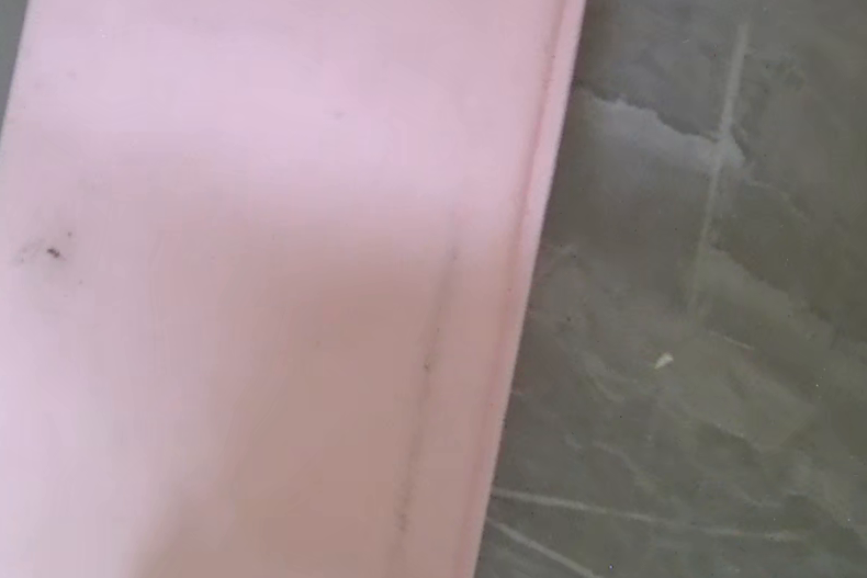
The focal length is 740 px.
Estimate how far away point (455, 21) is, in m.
0.12
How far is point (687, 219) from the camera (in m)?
0.14
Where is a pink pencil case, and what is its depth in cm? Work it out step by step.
Position in the image: (272, 187)
Opposite edges: (2, 129), (539, 235)
Apparent size = √((539 - 2)² + (235 - 129)²) = 547 px
True size ≈ 8.9 cm
Distance = focal length · true size / apparent size = 740 · 8.9 / 547 = 12.0 cm
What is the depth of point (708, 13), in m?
0.14
